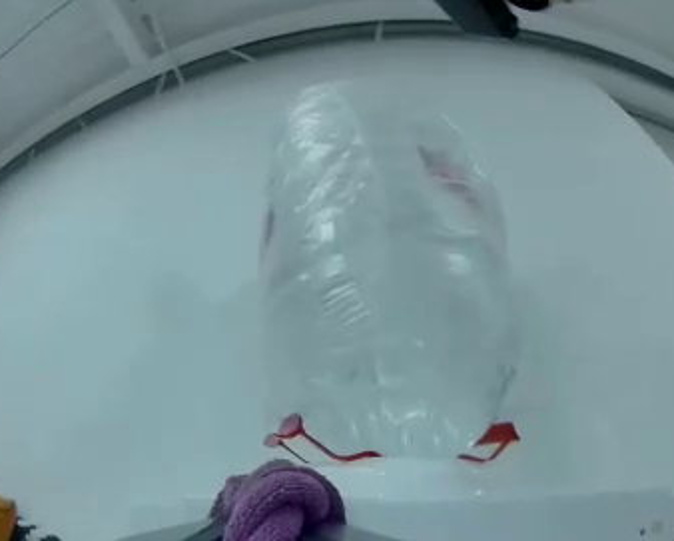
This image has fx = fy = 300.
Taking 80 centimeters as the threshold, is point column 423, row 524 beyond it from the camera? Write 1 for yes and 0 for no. 0
